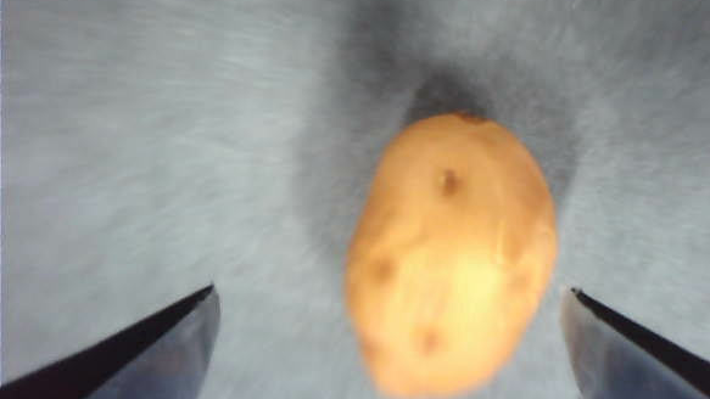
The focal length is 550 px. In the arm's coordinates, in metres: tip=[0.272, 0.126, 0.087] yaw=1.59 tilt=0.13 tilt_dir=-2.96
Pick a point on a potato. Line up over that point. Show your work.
Potato: pixel (452, 252)
Going straight down, the gripper lands at: (400, 258)
Error right in the image ≈ 0.014 m
Error up in the image ≈ 0.004 m
Image right, in the arm's axes = (cos(yaw), sin(yaw)) = (cos(1.59), sin(1.59)) = (-0.019, 1.000)
Image up, in the arm's axes = (-sin(yaw), cos(yaw)) = (-1.000, -0.019)
Move = error right * image right + error up * image up = 0.014 * (-0.019, 1.000) + 0.004 * (-1.000, -0.019) = (-0.004, 0.014) m
Goal = tip + move = (0.272, 0.126) + (-0.004, 0.014) = (0.268, 0.140) m
Distance to move = sqrt((-0.004)^2 + 0.014^2) = 0.015 m
Lined up to begin with (within 0.02 m)? 0.015 < 0.02, so yes
